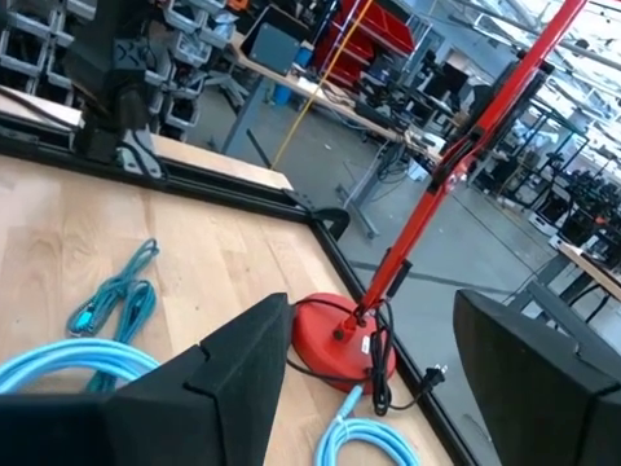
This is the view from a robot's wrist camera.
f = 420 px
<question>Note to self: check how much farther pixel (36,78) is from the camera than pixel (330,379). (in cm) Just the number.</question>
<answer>142</answer>
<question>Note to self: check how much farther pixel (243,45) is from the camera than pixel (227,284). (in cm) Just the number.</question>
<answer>168</answer>
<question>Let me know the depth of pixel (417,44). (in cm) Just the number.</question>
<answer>527</answer>
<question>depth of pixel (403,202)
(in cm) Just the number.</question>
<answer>443</answer>
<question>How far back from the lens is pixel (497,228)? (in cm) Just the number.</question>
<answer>506</answer>
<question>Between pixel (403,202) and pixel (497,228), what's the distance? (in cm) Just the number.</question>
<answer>149</answer>
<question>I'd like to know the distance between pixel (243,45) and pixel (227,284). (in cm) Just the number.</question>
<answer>199</answer>
